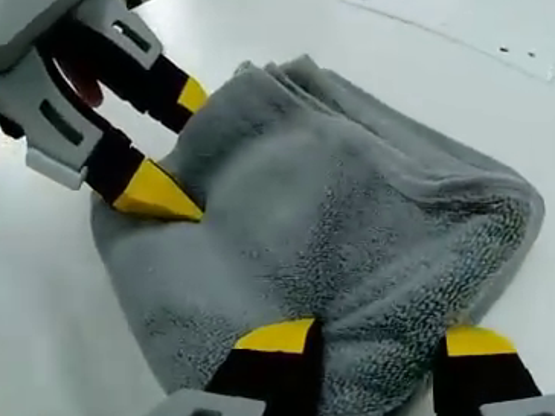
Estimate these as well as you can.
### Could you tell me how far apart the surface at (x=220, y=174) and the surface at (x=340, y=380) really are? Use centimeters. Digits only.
11.6

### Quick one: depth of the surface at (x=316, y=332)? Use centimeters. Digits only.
10.5

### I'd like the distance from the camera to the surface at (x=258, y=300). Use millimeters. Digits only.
130

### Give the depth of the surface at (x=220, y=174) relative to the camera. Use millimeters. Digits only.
170

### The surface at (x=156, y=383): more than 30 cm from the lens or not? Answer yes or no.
No.

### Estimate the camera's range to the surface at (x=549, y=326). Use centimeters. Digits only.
10.5

